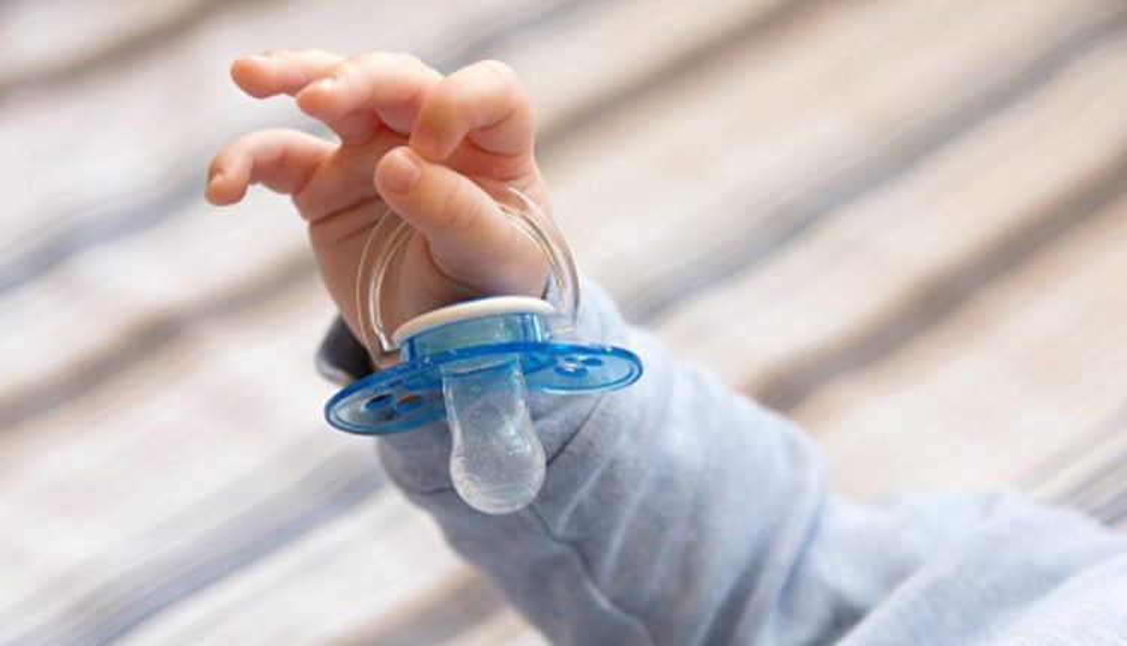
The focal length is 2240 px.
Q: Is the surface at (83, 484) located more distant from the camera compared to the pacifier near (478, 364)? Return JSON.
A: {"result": true}
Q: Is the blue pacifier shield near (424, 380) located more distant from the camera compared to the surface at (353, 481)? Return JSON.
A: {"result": false}
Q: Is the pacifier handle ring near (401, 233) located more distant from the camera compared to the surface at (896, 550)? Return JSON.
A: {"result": false}
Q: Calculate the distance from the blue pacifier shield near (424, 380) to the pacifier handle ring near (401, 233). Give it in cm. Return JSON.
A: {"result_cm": 4.2}
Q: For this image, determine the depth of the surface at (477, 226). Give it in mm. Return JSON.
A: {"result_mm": 306}
